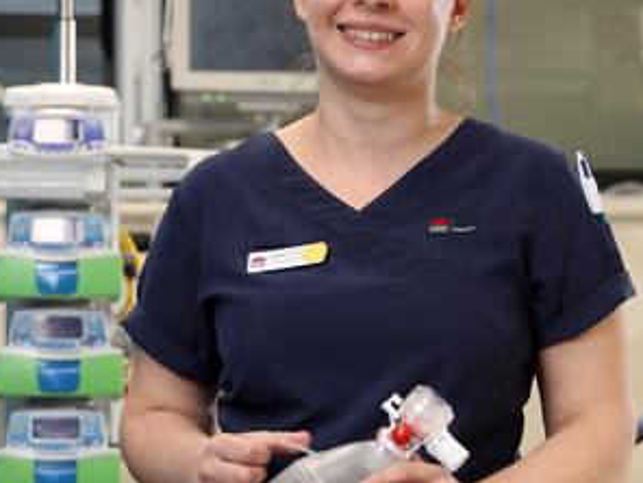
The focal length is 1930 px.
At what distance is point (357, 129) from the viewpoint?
1.49m

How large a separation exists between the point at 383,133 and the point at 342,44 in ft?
0.26

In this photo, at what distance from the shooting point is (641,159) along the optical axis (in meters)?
4.34

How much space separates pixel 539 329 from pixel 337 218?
17cm

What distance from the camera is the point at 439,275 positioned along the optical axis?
55.4 inches

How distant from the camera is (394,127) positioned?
4.87 feet

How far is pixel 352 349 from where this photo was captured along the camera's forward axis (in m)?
1.40

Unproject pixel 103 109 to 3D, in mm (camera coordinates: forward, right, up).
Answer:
(2736, -307, 185)

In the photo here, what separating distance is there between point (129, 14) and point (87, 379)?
1514 mm

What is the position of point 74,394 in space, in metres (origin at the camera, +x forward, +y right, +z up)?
(2.69, -0.34, -0.21)

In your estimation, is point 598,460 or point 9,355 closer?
point 598,460

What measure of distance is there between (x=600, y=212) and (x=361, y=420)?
255 millimetres

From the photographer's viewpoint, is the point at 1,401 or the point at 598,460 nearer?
the point at 598,460

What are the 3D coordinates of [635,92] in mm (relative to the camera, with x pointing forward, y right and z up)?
(4330, 703, 333)

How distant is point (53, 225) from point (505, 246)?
1.37 m

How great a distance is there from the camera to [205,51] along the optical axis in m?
3.75

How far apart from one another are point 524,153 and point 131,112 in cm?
252

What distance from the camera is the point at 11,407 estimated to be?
2751mm

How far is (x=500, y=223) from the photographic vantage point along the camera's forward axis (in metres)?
1.43

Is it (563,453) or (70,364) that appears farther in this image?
(70,364)

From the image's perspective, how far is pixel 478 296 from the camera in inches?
55.3
